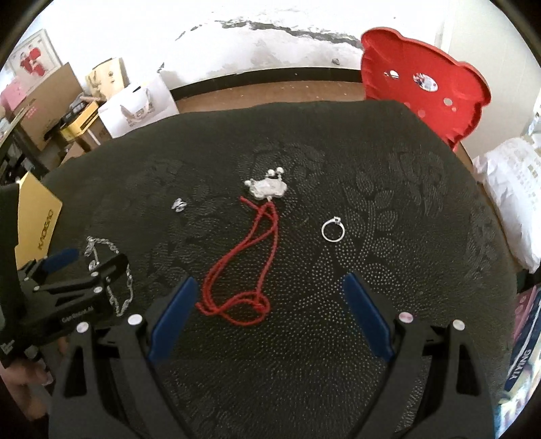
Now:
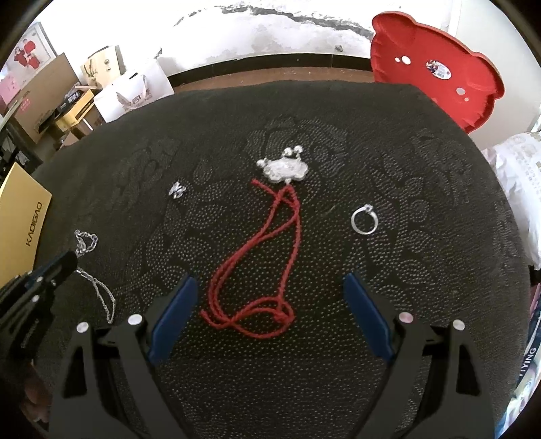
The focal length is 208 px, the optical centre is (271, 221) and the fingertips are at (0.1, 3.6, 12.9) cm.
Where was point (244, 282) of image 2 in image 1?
[232, 280]
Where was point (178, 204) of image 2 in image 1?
[180, 216]
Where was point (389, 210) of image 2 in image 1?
[357, 221]
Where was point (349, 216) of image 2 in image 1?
[320, 227]
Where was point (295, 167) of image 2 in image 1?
[276, 186]
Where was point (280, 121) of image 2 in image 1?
[266, 144]
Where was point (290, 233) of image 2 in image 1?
[269, 241]
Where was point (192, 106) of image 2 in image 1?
[193, 128]
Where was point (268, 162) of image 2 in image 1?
[254, 182]
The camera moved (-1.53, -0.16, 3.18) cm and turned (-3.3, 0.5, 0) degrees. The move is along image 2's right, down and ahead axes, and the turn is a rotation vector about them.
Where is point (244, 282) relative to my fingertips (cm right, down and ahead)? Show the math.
Same point in image 1: (232, 280)
Lens distortion: small
Corrected for the turn = (232, 280) rotated by (3.3, -0.5, 0) degrees = (231, 267)
Shift in y = 267 − 282 = -15 px
Pixels from centre = 267 − 221 = 46 px
Depth = (focal length × move down − pixels from centre × move ahead) / shift = (208 × (-0.16) − 46 × 3.18) / (-15) = (-33.28 − 146.28) / (-15) = -179.56 / (-15) = 12.0 cm
Right of the camera ≈ -1.6 cm
Down from the camera ≈ 3.7 cm
Offset = (right, down, depth) − fingertips = (-1.6, 3.7, 12.0) − (0.1, 3.6, 12.9) = (-1.7, 0.1, -0.9) cm
Would closing now pinch that exact spot? yes
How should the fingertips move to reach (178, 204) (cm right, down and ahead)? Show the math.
Same point in image 1: (180, 216)
Lens distortion: small
Corrected for the turn = (180, 216) rotated by (3.3, -0.5, 0) degrees = (178, 204)
Shift in x = 178 − 178 = 0 px, too small to triangulate
Estimated depth ≈ 15.7 cm
Right of the camera ≈ -7.6 cm
Down from the camera ≈ -1.4 cm
Offset = (right, down, depth) − fingertips = (-7.6, -1.4, 15.7) − (0.1, 3.6, 12.9) = (-7.7, -5.0, 2.8) cm
Would closing now pinch that exact spot? no
